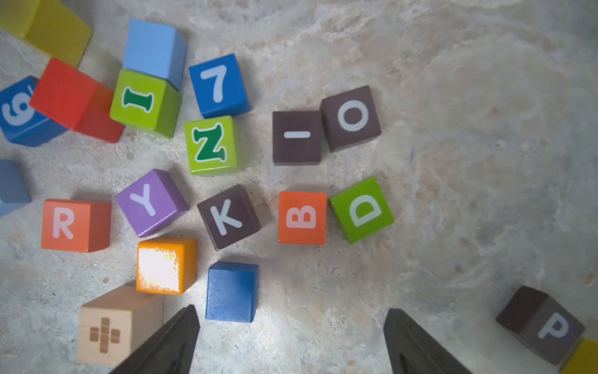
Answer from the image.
Q: So is the point at [475, 212] further from the camera than 20 cm, would you say? True or false?
A: False
Q: How far does the camera sit from the point at [249, 205] in centimetres?
A: Roughly 13.6 cm
Q: Checking: how far is the point at [488, 212] from my camera right now in centimetres?
A: Roughly 14.5 cm
Q: What's the camera's distance to the point at [499, 223] in centimetres?
A: Roughly 14.4 cm
